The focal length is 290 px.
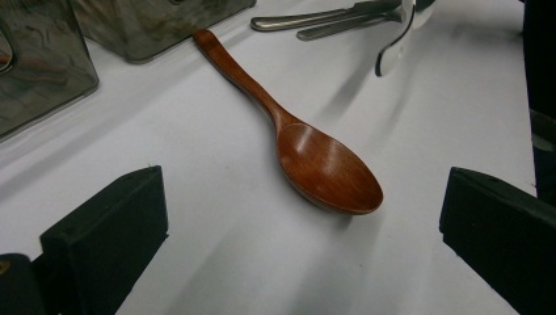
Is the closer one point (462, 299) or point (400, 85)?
point (462, 299)

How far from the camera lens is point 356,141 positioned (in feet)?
0.596

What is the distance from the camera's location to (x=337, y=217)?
0.478 ft

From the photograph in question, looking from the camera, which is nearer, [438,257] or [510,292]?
[510,292]

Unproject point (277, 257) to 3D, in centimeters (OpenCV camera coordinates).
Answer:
(0.0, 4.5, 12.8)

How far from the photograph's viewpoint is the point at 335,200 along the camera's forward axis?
0.133m

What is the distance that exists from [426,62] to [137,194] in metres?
0.276

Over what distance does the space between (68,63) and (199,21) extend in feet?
0.334

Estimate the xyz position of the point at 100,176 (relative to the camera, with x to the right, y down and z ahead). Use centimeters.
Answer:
(-8.7, 0.9, 13.8)

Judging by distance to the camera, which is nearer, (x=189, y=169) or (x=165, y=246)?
(x=165, y=246)

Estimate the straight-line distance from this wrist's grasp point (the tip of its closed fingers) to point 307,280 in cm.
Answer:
4.7

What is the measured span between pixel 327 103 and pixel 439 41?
0.184 metres

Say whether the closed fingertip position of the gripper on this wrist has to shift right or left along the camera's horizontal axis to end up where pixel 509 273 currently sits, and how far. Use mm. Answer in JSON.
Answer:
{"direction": "right", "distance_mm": 44}

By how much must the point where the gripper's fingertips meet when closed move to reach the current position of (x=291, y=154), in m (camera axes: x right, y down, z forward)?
(-0.002, -0.009, 0.036)

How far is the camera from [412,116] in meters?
0.207

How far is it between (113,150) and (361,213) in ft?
0.423

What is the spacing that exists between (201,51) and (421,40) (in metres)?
0.222

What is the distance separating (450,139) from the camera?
199 millimetres

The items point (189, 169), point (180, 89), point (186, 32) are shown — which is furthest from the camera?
point (186, 32)

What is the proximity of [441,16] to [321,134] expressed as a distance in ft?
0.953

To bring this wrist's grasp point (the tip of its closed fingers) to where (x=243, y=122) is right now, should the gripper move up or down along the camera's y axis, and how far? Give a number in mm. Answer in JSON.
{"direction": "up", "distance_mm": 29}

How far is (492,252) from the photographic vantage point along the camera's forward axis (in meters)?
0.068

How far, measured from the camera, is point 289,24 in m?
0.254

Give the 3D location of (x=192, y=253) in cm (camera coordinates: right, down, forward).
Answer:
(-3.7, 4.2, 12.3)

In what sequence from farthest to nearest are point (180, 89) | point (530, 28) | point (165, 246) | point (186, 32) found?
point (530, 28) > point (186, 32) > point (180, 89) > point (165, 246)

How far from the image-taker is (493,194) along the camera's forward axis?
6.7 cm

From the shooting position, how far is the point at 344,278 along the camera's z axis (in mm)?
127
